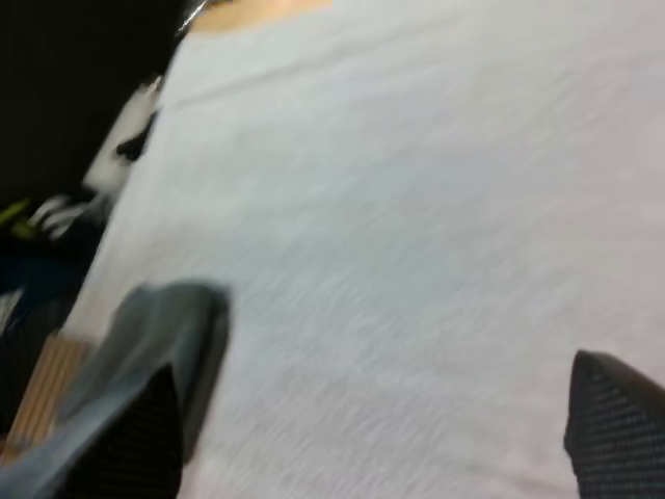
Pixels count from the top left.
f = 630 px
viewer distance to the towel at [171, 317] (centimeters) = 61.7
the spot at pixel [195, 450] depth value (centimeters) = 55.2
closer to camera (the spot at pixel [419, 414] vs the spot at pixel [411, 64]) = spot at pixel [419, 414]
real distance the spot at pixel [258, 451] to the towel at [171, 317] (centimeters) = 17.4
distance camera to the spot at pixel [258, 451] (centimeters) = 51.1
